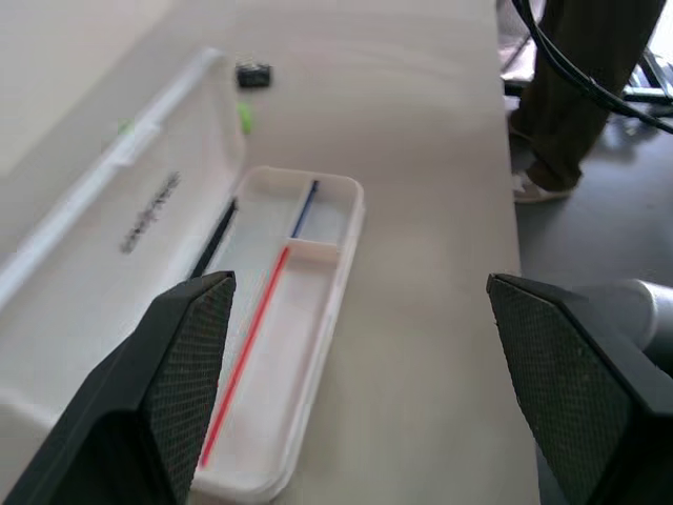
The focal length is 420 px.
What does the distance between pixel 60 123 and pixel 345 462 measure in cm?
37.0

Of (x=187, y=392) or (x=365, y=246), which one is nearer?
(x=187, y=392)

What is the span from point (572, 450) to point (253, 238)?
218 mm

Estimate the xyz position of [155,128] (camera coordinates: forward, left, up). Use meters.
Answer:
(0.181, 0.080, 0.055)

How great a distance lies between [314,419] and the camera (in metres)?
0.188

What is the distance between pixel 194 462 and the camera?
0.073 meters

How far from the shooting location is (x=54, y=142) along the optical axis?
346mm

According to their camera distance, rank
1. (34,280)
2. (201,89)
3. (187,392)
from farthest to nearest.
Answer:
(201,89), (34,280), (187,392)

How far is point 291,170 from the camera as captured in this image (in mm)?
297

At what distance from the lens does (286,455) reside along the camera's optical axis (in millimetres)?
179

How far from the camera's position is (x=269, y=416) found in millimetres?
190

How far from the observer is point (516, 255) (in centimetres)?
25.2

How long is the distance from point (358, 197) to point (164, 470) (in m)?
0.225

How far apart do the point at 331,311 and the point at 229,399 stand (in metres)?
0.067

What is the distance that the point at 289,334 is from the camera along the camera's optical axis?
218 mm

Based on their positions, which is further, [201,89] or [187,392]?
[201,89]

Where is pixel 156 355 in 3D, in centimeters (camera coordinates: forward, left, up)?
(6.3, 2.8, -1.6)

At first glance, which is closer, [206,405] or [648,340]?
[206,405]

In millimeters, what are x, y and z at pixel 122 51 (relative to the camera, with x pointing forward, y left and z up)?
(435, 227, 216)

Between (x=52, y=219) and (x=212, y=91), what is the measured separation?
119mm

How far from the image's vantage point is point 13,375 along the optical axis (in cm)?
15.3

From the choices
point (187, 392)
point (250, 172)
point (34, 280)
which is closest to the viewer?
point (187, 392)

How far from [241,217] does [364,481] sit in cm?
17.4
